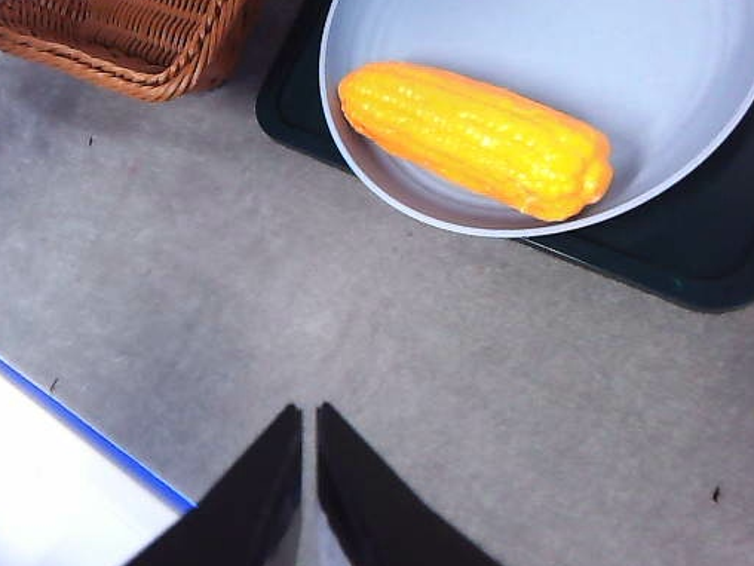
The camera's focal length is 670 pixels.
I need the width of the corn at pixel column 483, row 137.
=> 4.5 cm
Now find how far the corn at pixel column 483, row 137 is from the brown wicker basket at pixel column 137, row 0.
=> 27.4 cm
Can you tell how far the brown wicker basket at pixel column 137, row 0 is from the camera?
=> 44.3 cm
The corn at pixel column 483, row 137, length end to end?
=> 13.1 cm
